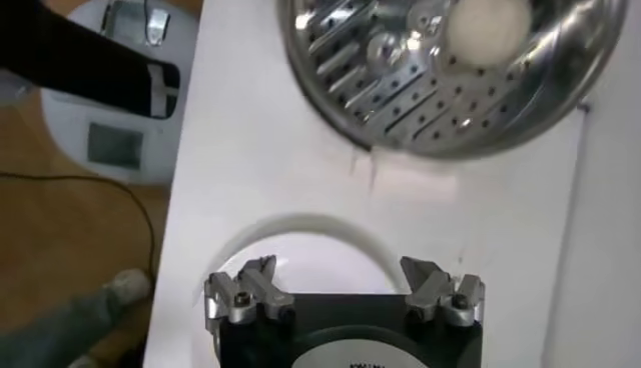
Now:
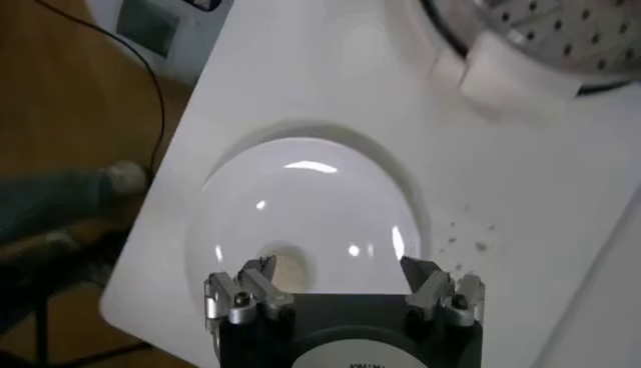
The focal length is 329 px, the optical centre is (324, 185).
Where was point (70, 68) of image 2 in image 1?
[54, 199]
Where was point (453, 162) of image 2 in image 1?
[409, 214]
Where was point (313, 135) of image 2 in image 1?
[282, 228]
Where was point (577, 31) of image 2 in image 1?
[458, 106]
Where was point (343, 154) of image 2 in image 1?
[311, 239]
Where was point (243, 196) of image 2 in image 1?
hidden
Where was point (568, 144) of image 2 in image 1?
[502, 169]
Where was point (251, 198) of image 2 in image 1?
hidden
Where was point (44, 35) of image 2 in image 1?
[23, 177]
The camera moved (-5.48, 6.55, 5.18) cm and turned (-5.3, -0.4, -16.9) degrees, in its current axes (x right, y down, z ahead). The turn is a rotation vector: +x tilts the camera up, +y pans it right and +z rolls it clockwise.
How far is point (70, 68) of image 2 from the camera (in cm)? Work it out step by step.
Same point in image 1: (54, 199)
Lens distortion: small
Corrected for the turn = (54, 199) rotated by (5.3, 0.4, 16.9) degrees = (67, 90)
Disparity in y = 90 − 68 = 22 px
Pixels from centre = 90 − 185 = -95 px
Depth = (focal length × move down − pixels from centre × move ahead) ÷ disparity = (329 × 6.55 − (-95) × 5.18) ÷ 22 = (2154.95 − (-492.1)) ÷ 22 = 2647.05 ÷ 22 = 120.3 cm
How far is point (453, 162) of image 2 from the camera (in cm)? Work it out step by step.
Same point in image 1: (409, 214)
Lens distortion: small
Corrected for the turn = (409, 214) rotated by (5.3, 0.4, 16.9) degrees = (403, 208)
Disparity in x = 403 − 453 = -50 px
Pixels from centre = 403 − 324 = 79 px
Depth = (focal length × move right − pixels from centre × move ahead) ÷ disparity = (329 × (-5.48) − 79 × 5.18) ÷ (-50) = (-1802.92 − 409.22) ÷ (-50) = -2212.14 ÷ (-50) = 44.2 cm
